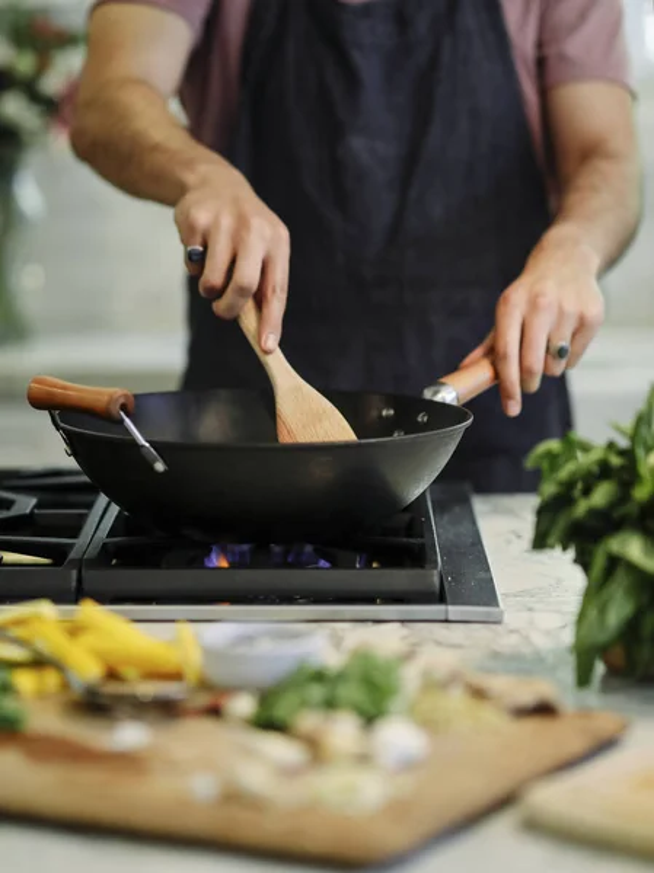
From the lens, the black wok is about 174 cm away.
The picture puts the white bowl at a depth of 148 cm.
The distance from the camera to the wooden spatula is 204 cm.
